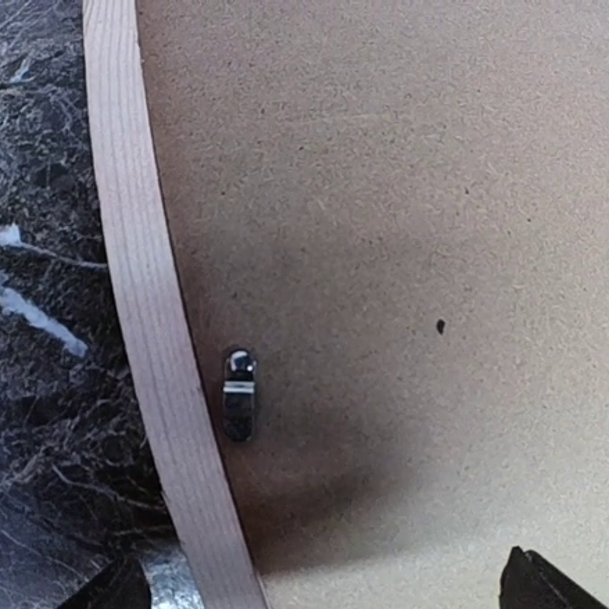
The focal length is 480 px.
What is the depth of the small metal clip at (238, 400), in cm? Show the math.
Physical size: about 2.3 cm
Edges: (237, 441), (240, 350)
Size in the image = sqrt((240 - 237)^2 + (441 - 350)^2) = 91 px
Distance = focal length * physical size / size in the image = 480 * 2.3 / 91 = 12.1 cm
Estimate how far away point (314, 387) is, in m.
0.122
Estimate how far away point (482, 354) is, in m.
0.132
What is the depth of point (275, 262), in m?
0.122
